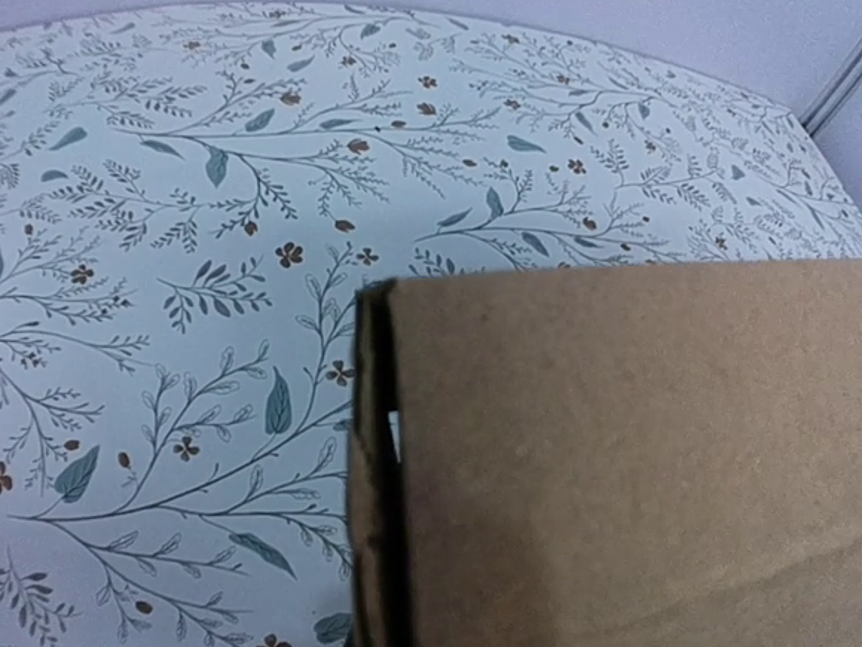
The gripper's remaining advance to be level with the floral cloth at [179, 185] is 24.8 cm.
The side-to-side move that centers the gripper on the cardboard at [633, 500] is 3.0 cm to the right.
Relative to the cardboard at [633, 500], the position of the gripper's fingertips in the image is lower.
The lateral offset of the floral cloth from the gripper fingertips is 15.2 cm to the left.
